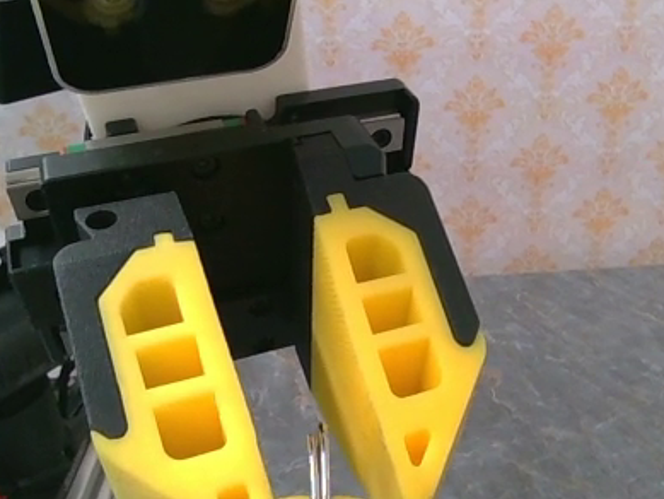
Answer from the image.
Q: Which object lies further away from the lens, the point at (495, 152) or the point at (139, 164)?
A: the point at (495, 152)
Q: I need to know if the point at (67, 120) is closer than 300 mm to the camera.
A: no
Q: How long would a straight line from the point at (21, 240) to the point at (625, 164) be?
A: 677 mm
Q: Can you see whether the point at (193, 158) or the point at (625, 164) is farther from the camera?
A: the point at (625, 164)
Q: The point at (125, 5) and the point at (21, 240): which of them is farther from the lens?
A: the point at (21, 240)
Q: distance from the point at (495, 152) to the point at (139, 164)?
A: 599 mm
